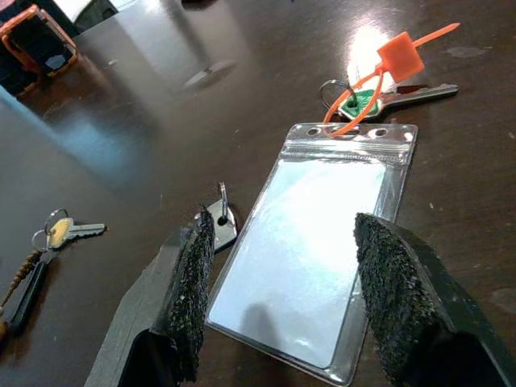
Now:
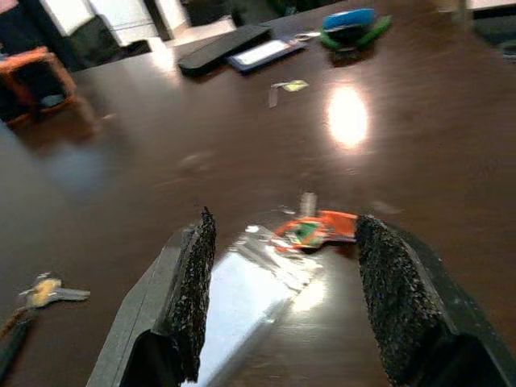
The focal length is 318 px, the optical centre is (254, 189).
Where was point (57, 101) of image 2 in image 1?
[61, 63]
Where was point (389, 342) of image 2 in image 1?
on the gripper
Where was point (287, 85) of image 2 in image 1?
out of view
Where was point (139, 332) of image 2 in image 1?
on the gripper
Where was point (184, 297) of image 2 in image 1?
on the gripper
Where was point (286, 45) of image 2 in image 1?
out of view
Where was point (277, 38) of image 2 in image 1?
out of view
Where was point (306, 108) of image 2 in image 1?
out of view
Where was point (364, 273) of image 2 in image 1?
on the gripper
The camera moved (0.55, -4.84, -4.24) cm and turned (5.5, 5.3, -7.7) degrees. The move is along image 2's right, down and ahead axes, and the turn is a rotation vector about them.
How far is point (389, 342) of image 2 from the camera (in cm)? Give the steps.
In image 1: it moves with the camera, so can't triangulate
Depth ≈ 8.2 cm
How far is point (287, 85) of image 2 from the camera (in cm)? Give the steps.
In image 1: out of view, so can't triangulate
Depth ≈ 34.0 cm
